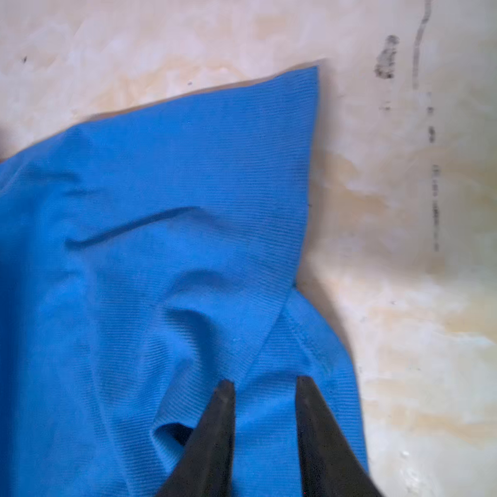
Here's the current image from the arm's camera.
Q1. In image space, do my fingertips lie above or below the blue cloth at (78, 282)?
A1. below

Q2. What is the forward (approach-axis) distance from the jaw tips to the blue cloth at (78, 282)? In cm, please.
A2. about 10.5 cm

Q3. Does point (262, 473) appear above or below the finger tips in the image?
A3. below

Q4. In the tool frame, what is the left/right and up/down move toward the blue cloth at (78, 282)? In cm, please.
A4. left 13.0 cm / down 2.5 cm

